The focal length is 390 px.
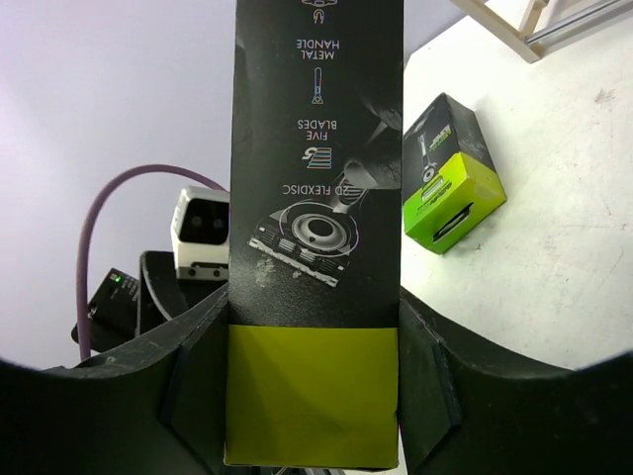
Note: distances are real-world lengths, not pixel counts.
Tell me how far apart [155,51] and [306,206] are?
0.717m

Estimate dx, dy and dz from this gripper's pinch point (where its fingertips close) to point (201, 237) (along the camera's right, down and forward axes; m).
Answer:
(-0.091, -0.017, 0.173)

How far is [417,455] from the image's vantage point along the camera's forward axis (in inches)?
3.81

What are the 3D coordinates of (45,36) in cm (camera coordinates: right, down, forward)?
(-44.5, -33.2, 63.8)

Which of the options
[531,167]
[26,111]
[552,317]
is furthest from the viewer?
[26,111]

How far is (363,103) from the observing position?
12.2 cm

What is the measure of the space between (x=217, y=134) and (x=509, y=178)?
529mm

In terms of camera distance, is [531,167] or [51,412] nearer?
[51,412]

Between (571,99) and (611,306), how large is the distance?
21.6cm

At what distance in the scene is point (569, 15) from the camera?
0.423 m

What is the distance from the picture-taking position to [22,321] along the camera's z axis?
2.142ft

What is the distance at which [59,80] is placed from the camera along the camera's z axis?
64.8 centimetres

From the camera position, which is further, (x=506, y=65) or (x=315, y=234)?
(x=506, y=65)

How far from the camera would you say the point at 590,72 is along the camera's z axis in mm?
363

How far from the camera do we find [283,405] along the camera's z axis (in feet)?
0.375

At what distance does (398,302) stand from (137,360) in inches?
2.95

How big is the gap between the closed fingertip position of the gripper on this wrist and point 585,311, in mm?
238

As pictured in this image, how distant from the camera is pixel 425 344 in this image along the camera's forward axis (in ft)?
0.291

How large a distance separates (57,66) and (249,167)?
71.7 centimetres

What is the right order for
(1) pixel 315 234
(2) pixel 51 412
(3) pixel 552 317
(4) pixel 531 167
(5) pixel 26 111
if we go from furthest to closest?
(5) pixel 26 111 > (4) pixel 531 167 > (3) pixel 552 317 > (1) pixel 315 234 > (2) pixel 51 412

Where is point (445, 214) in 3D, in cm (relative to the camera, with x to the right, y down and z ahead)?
(13.7, -2.3, 40.8)

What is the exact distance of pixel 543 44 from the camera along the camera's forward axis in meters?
0.428

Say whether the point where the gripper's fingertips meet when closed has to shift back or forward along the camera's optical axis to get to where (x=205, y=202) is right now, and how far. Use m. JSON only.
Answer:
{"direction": "forward", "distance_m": 0.161}

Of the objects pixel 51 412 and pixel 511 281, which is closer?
pixel 51 412

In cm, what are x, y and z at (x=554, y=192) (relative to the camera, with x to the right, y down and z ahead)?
(21.4, -3.9, 34.5)

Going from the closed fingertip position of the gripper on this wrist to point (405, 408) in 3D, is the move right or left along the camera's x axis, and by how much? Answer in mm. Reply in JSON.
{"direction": "right", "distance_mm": 29}

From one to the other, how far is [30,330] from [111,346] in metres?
0.455
